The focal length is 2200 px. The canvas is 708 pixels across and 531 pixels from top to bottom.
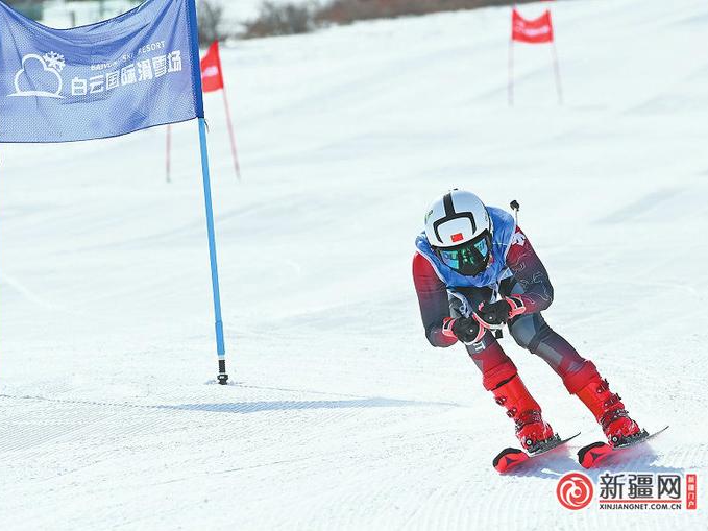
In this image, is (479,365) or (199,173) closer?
(479,365)

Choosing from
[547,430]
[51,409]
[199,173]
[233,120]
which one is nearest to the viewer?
[547,430]

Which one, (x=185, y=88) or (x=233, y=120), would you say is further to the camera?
(x=233, y=120)

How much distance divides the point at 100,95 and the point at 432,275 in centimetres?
523

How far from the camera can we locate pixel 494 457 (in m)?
11.3

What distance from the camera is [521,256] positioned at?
1127 cm

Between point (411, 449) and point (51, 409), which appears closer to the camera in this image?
point (411, 449)

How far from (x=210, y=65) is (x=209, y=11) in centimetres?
3984

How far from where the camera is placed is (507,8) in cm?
7919

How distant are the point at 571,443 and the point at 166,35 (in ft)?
18.0

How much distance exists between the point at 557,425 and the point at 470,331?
208cm

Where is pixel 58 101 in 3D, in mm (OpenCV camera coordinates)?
(-2126, -1179, 15821)

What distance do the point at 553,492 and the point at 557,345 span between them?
114 cm

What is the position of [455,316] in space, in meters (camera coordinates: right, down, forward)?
(0.52, 0.26, 11.32)

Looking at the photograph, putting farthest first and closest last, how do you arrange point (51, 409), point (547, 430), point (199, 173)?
point (199, 173) → point (51, 409) → point (547, 430)

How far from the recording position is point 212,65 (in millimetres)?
38876

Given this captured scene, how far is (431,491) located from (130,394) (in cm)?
545

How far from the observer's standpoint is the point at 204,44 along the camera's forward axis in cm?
7700

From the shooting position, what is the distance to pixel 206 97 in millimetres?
57157

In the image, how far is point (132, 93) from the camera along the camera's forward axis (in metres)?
15.8

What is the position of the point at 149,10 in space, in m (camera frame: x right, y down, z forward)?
(-1.47, -1.83, 15.80)

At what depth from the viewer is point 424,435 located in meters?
12.4

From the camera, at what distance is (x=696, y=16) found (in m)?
62.8
